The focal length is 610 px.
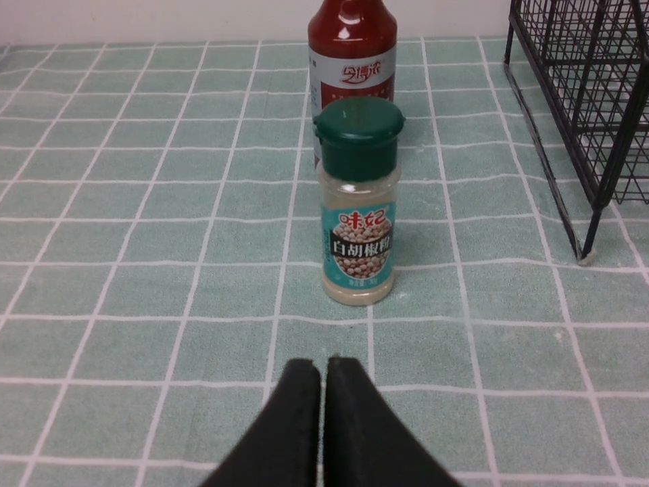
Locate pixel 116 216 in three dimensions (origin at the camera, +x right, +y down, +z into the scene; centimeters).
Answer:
(-13.0, -1.7, 37.9)

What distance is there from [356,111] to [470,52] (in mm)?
304

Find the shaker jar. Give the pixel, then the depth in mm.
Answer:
(357, 202), 271 mm

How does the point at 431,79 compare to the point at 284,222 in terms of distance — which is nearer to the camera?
the point at 284,222

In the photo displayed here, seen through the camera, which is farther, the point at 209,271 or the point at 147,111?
the point at 147,111

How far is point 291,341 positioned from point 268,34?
0.36 meters

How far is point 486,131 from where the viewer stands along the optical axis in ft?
1.42

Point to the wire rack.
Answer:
(617,101)

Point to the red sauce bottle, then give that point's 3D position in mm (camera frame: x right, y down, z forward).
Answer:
(352,60), at (15, -100, 335)

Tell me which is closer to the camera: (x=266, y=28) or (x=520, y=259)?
(x=520, y=259)

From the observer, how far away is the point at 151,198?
39.0cm

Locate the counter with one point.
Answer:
[76, 283]

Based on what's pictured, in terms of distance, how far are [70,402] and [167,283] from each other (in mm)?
80

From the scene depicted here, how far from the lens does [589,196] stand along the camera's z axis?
30.8 cm

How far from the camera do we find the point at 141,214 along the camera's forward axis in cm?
37.9

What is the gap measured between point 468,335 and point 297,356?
3.30 inches

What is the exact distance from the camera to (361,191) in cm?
26.7

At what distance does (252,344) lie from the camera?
0.977 ft

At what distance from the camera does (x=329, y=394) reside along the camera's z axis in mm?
100

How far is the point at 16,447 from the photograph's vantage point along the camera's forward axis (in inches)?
10.26

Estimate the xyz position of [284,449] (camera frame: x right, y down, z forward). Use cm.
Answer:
(-0.5, 2.8, 8.2)
